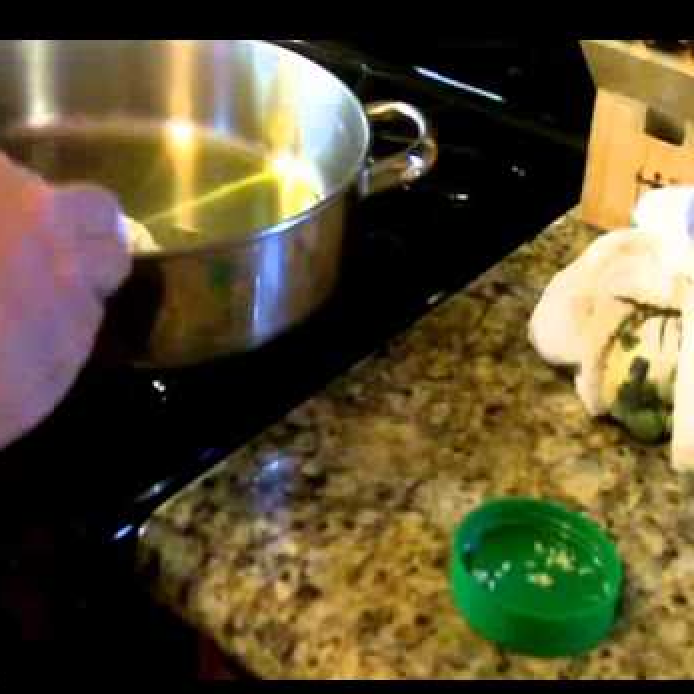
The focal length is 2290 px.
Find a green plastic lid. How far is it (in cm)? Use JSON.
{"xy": [535, 577], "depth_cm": 102.0}
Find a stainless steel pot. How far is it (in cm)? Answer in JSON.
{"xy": [123, 89], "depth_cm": 133.1}
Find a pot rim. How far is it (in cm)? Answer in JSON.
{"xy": [171, 253], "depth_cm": 105.9}
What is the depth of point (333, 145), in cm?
126.4
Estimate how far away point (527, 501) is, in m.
1.043
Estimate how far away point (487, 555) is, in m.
1.028
